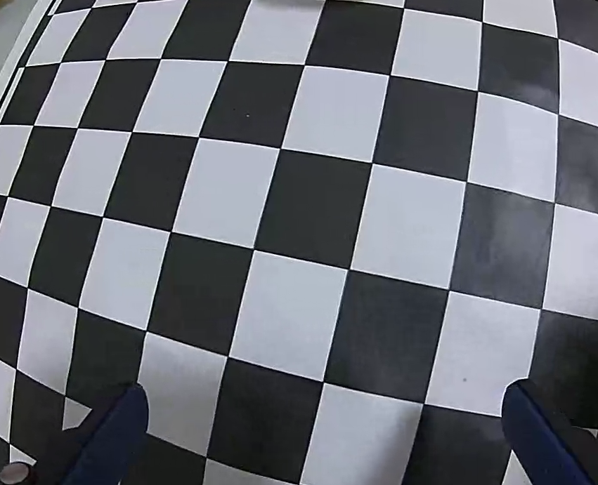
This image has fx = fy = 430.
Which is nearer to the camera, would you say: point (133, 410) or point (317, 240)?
Point (133, 410) is in front.
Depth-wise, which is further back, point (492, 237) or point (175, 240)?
Point (175, 240) is further.
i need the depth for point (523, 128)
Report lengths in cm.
Point (523, 128) sits about 15.7 centimetres away.
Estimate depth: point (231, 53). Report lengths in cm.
About 19.0 centimetres from the camera.
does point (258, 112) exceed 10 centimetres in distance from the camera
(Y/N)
Y
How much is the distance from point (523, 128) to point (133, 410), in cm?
Roughly 17.3 centimetres in a straight line.
